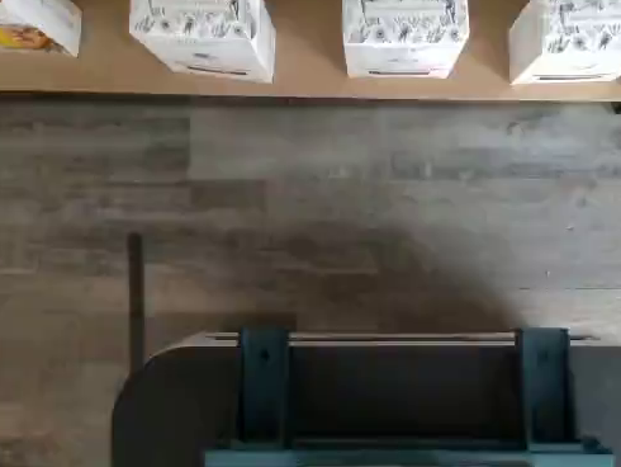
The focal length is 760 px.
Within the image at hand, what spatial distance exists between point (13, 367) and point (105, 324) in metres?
0.135

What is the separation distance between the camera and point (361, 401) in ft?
2.165

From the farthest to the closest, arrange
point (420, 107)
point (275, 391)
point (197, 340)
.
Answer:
point (420, 107)
point (197, 340)
point (275, 391)

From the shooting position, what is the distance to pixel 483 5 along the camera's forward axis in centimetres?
91.2

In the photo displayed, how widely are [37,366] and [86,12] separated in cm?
46.0

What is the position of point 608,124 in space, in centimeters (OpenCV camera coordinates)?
(38.7, -14.0, 97.6)

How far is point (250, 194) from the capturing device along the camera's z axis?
3.317 feet

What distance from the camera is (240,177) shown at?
3.322ft

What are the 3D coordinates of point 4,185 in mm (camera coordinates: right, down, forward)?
(-404, -63, 1038)

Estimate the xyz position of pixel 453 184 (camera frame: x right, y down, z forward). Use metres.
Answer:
(0.187, -0.064, 0.990)

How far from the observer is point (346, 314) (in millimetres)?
1000

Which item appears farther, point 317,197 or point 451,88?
point 317,197

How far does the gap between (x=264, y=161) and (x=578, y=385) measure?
0.511m

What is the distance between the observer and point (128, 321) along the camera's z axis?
1.024m

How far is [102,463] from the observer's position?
3.373ft

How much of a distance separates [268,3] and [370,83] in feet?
0.520

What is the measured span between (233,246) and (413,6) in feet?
1.354

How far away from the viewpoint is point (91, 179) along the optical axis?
1.028 meters

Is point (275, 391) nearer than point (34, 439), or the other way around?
point (275, 391)

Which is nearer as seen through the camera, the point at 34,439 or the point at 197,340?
the point at 197,340

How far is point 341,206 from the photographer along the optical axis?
100.1 centimetres

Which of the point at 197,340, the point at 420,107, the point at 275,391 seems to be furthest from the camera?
the point at 420,107

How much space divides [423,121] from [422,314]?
0.252 meters
